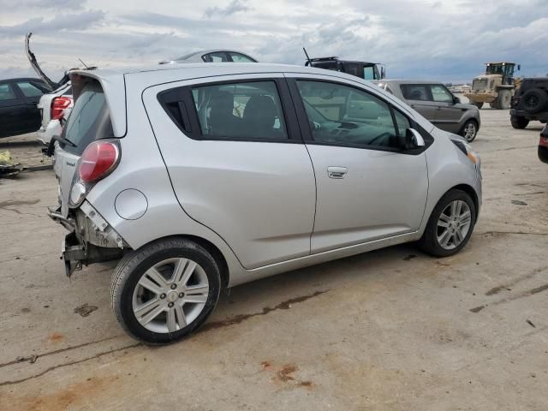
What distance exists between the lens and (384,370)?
2.67 m

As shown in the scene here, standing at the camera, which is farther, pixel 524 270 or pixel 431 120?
pixel 431 120

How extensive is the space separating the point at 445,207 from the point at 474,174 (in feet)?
1.60

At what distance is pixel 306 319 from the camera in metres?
3.25

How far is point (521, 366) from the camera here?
2689 mm

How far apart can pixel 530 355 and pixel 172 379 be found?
2129mm

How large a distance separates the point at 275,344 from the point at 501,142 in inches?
448

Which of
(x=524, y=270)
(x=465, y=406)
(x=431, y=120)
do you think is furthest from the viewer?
(x=431, y=120)

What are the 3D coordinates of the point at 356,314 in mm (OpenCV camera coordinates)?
(590, 779, 3301)

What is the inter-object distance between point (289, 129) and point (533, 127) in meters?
16.2

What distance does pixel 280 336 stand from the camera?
3.05 m

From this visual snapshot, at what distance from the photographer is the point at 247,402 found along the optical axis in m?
2.44

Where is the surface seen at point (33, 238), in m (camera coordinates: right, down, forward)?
(-2.58, 0.35, 4.96)

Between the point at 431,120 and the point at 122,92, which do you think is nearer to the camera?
the point at 122,92

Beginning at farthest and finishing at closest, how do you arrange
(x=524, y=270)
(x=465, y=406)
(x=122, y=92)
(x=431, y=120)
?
(x=431, y=120) > (x=524, y=270) > (x=122, y=92) > (x=465, y=406)

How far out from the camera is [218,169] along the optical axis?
9.50 ft

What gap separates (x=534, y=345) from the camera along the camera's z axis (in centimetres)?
289

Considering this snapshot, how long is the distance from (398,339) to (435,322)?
0.37 metres

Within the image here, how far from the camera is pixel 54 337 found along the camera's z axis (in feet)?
10.1

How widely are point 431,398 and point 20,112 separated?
11721 mm

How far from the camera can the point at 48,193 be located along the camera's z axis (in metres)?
6.93

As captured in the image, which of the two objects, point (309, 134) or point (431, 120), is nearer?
point (309, 134)

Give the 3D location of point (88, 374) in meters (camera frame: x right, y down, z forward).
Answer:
(-1.08, 0.98, 2.69)
